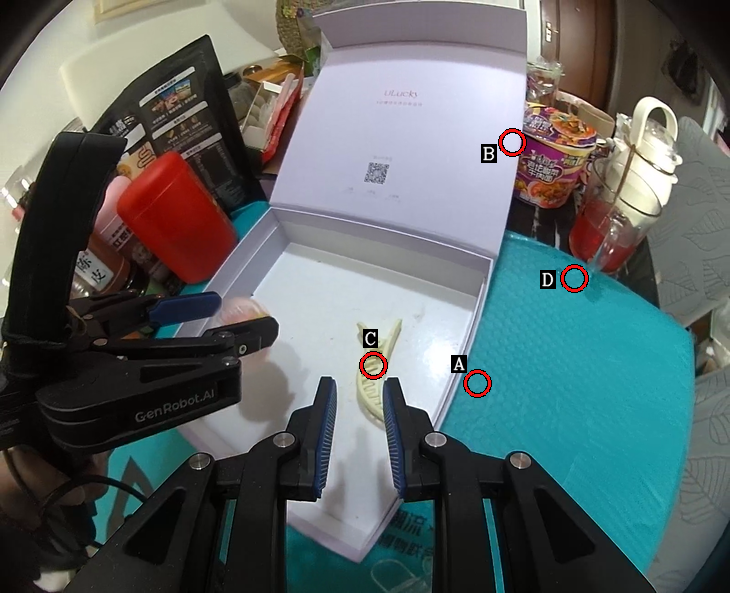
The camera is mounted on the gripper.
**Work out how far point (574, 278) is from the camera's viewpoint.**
21.4 centimeters.

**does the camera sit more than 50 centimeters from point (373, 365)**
No.

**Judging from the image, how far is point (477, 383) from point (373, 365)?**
8.4 centimeters.

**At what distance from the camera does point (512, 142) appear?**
16.8 centimeters.

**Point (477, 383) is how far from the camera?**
20.2 centimeters.

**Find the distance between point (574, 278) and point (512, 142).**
14.3 centimeters.

